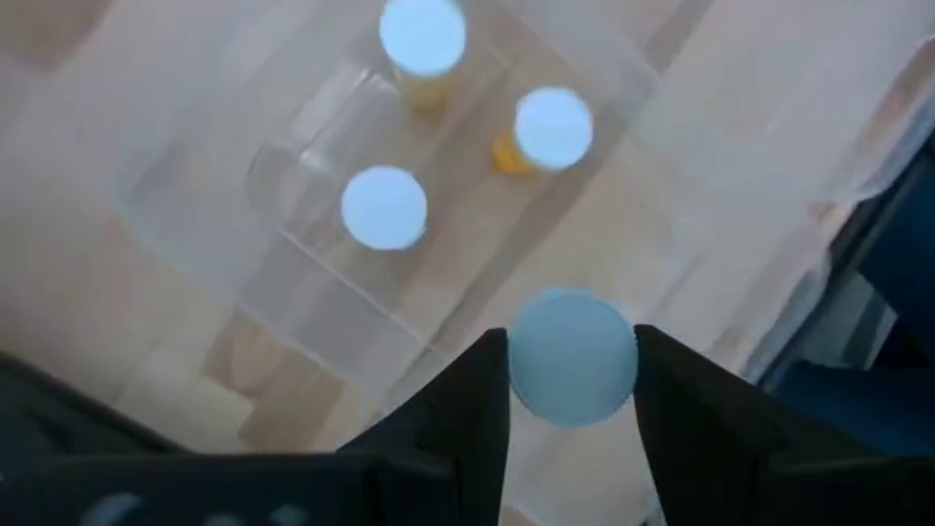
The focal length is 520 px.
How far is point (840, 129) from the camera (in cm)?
26.8
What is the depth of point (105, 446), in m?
0.20
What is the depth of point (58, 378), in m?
0.20
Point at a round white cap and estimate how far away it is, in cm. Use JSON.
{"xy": [384, 197], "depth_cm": 16.5}
